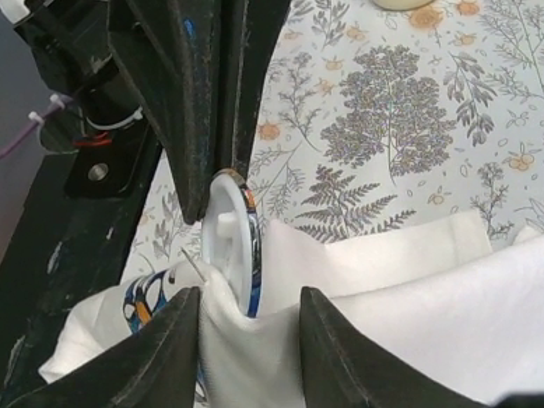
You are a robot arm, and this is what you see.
Q1. Determine whether the spot at column 20, row 28 is located at a distance greater than 0.28 meters from the camera. (yes/no)
A1. Yes.

Q2. How far away from the viewer does the spot at column 210, row 17 sit? Answer in m. Roughly is fine. Leave out the unit.
A2. 0.14

Q3. I want to know how far the spot at column 395, row 13 is from the camera. Answer in m. Roughly is fine. Leave out the unit.
A3. 0.54

Q4. what depth is the spot at column 181, row 162 at
Answer in m. Roughly is fine. Leave out the unit.
A4. 0.15

Q5. Need depth of the spot at column 260, row 369 from the camera. Answer in m. Roughly is fine. Leave out the unit.
A5. 0.13

